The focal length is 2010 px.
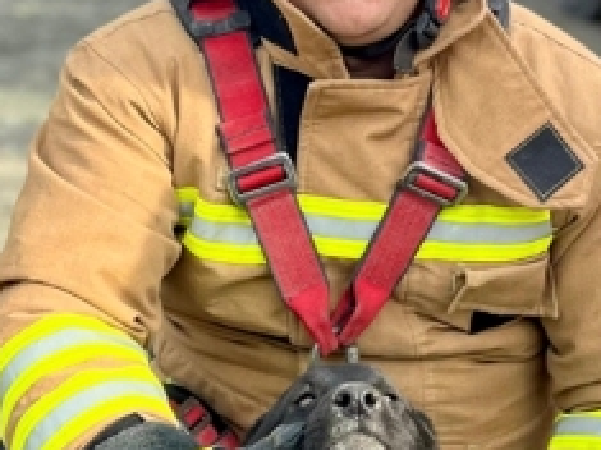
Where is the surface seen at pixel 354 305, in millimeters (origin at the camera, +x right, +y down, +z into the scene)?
(68, 102, 2543)

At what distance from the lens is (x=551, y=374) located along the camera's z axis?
8.98 ft

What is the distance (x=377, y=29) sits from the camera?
2.66 m

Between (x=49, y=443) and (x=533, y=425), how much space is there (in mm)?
763

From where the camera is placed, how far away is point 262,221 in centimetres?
253

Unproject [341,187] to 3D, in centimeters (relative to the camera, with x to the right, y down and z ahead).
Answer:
(5, -5, 257)

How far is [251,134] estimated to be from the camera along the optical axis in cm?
254

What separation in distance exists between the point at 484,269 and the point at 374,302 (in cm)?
16

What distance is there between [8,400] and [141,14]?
0.58 m

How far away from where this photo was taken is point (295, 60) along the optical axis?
2.63m

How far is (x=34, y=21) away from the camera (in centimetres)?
1127

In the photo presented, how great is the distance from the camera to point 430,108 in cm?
261

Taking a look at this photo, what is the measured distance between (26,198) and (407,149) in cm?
49

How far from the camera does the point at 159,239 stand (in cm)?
252

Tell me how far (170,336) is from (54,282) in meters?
0.41

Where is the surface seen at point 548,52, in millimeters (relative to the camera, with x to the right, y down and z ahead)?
(336, -234, 2711)

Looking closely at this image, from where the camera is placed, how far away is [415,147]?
2599mm

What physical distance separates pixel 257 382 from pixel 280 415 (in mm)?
455
